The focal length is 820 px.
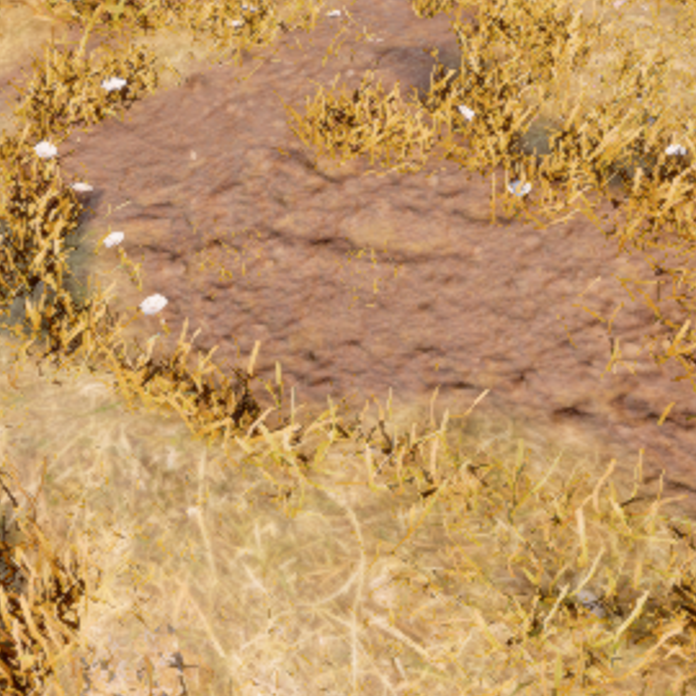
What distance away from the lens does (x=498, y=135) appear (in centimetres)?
779

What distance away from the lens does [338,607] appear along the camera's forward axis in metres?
4.72

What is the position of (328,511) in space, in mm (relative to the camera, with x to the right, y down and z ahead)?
(-169, 942, 5084)

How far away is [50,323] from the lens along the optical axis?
19.6 ft

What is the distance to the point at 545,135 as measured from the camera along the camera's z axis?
8.18 meters

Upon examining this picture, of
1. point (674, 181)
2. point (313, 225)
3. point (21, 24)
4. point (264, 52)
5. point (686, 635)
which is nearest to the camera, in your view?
point (686, 635)

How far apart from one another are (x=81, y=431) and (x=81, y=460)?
23cm

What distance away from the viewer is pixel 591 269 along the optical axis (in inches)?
277

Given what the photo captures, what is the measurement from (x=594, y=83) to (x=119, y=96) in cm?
501

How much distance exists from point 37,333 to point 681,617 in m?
4.30

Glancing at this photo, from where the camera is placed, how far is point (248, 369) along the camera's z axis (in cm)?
579

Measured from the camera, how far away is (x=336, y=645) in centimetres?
461

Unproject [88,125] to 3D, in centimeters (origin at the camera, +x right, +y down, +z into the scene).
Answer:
(-275, -236, 818)

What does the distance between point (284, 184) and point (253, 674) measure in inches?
183

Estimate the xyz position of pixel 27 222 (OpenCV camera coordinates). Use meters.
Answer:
(-2.87, -1.11, 6.88)

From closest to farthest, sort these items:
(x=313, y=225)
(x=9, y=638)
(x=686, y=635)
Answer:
1. (x=9, y=638)
2. (x=686, y=635)
3. (x=313, y=225)

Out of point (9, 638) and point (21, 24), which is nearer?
point (9, 638)

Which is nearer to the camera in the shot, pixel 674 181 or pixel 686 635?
pixel 686 635

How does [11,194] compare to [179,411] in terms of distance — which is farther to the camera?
[11,194]

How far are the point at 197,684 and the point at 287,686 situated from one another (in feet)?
1.53

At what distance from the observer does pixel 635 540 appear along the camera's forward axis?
5.26 m

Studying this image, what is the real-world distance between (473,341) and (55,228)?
3522 mm

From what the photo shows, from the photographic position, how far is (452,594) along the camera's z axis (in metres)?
4.71
